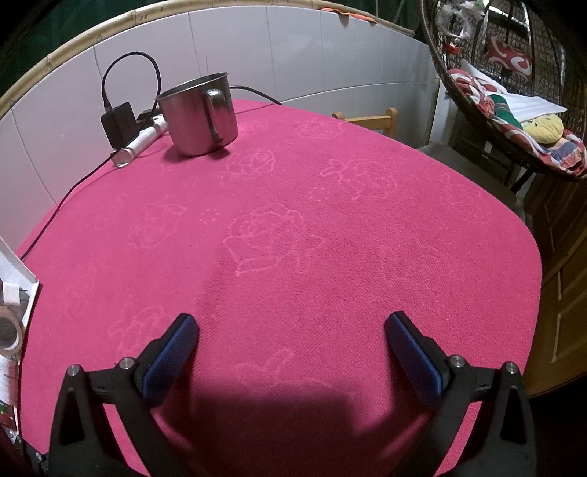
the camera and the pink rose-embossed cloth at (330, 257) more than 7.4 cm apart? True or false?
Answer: true
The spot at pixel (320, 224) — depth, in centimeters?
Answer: 16 cm
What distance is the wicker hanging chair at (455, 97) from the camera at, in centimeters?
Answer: 51 cm
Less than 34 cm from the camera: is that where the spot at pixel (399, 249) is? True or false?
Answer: true
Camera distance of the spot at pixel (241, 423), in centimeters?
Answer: 9 cm
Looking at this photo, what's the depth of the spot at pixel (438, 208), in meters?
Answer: 0.16 m
